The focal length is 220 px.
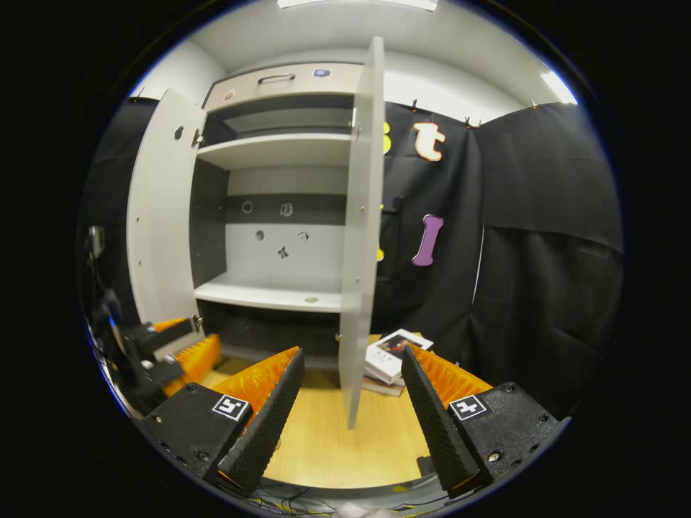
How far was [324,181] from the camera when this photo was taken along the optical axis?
0.714 metres

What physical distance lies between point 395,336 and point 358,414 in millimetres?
354

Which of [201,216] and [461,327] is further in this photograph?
[461,327]

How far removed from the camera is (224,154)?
47.3 centimetres

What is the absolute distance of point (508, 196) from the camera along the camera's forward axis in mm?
829

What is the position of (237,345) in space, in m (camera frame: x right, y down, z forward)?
(-0.338, 0.295, 0.557)

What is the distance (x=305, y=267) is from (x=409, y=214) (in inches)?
24.74

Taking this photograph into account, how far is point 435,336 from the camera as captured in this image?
1171 mm

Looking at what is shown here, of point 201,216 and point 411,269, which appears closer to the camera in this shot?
point 201,216

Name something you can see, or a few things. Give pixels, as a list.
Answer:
- table [319,447]

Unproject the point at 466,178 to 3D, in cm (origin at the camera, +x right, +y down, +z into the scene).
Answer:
(71.0, -56.9, 105.5)

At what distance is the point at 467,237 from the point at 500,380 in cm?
96.5

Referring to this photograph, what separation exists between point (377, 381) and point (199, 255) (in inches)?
27.82

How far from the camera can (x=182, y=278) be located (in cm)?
47.7

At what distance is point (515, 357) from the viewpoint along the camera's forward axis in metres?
0.704

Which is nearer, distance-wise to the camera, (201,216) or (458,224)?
(201,216)

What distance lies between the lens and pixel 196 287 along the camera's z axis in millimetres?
555

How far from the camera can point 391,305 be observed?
3.686 ft
